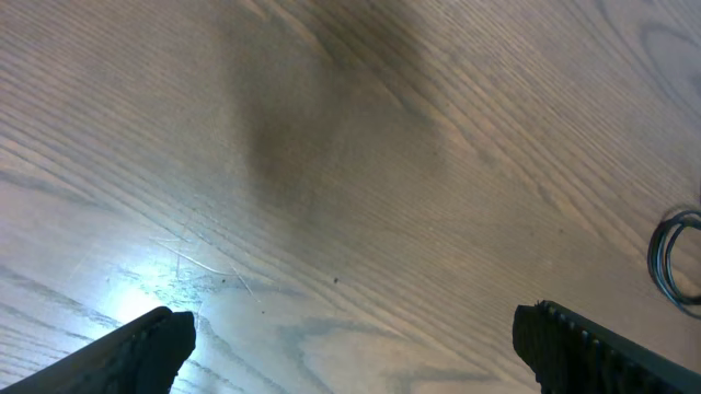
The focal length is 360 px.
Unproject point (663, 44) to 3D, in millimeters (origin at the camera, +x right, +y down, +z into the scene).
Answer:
(365, -181, 415)

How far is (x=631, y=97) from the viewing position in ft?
1.31

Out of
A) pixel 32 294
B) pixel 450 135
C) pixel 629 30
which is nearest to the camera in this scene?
pixel 32 294

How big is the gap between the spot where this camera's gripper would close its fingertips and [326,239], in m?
0.20

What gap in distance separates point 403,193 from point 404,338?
0.13 meters

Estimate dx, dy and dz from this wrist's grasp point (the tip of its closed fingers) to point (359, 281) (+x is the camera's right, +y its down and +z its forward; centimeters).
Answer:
(0.7, 3.7, 20.6)

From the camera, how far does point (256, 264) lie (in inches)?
10.86

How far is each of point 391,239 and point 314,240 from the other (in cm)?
6.8

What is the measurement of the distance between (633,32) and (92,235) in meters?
0.56

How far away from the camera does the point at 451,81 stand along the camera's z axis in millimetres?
328

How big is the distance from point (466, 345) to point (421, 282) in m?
0.08

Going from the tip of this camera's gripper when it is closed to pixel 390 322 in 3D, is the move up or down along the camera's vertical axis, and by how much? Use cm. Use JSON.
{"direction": "down", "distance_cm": 7.5}

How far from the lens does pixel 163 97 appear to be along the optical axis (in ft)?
0.84

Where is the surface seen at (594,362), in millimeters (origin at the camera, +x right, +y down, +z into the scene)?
(46, 32, 67)

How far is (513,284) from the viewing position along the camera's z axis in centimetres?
35.1

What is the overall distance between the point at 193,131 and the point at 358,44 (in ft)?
0.50

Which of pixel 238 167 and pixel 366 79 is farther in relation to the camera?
pixel 366 79

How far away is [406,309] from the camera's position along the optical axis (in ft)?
1.03

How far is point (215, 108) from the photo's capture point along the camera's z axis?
26.6 cm

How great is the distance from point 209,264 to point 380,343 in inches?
6.20

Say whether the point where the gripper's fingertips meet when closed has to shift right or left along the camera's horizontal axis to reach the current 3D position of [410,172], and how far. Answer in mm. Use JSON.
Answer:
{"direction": "right", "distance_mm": 51}

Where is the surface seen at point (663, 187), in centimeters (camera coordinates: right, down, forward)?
(36.8, -1.2, 41.7)

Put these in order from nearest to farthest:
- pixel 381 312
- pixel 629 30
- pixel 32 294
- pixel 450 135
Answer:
pixel 32 294, pixel 381 312, pixel 450 135, pixel 629 30

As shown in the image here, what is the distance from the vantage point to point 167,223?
0.26 metres

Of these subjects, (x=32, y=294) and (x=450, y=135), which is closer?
(x=32, y=294)

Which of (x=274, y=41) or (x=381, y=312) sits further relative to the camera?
(x=381, y=312)

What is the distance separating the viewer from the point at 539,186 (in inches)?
14.19
